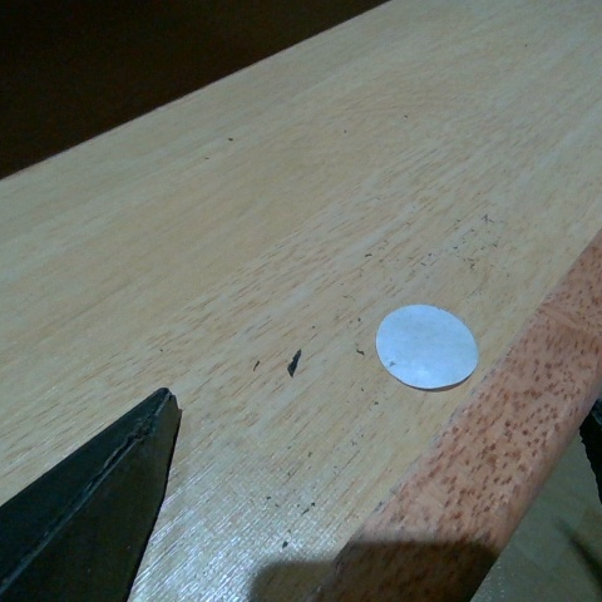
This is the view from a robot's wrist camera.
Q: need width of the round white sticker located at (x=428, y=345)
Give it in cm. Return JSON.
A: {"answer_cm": 2.4}
